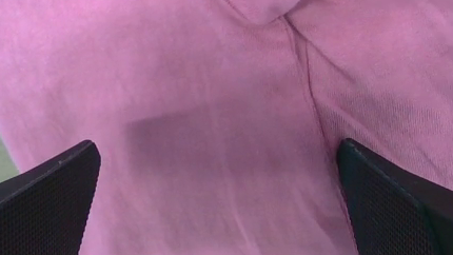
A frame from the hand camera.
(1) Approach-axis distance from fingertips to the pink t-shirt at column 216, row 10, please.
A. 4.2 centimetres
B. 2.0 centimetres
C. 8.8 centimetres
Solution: A. 4.2 centimetres
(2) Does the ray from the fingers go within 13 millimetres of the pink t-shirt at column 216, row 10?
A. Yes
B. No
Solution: B. No
